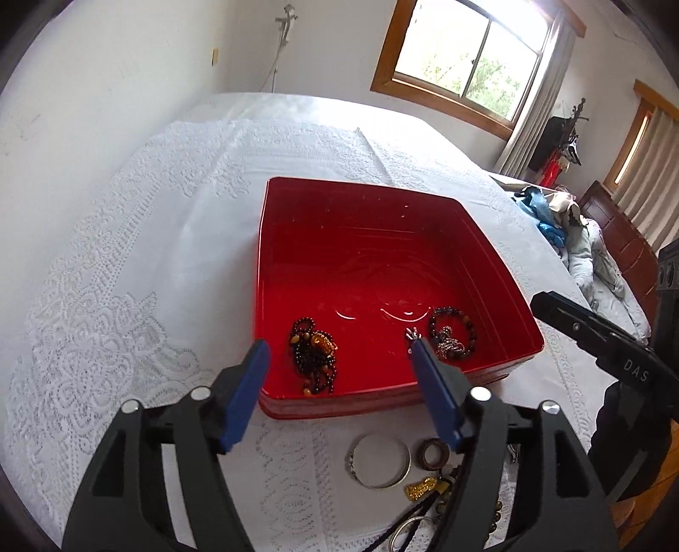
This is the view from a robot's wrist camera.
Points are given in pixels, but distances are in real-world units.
Distance from the point at x=242, y=168 to the point at x=317, y=448? Spell it out.
Forty-one centimetres.

Find the distance between the point at x=138, y=412 and the point at x=458, y=289. Spell it out.
Thirty-three centimetres.

Distance from the point at x=390, y=398 to the point at x=118, y=319? Spell it out.
Twenty-six centimetres.

what depth is the point at x=390, y=398 at
Spell it out.
Sixteen centimetres.

